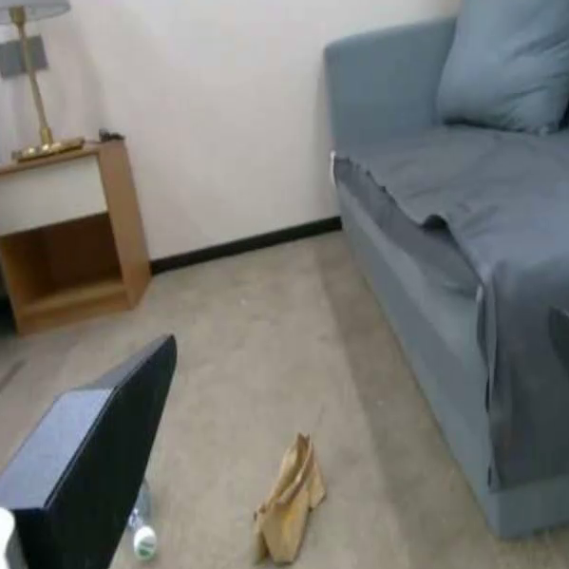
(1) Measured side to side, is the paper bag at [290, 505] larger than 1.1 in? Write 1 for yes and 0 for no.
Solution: 1
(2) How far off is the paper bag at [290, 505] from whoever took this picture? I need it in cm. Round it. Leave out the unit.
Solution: 71
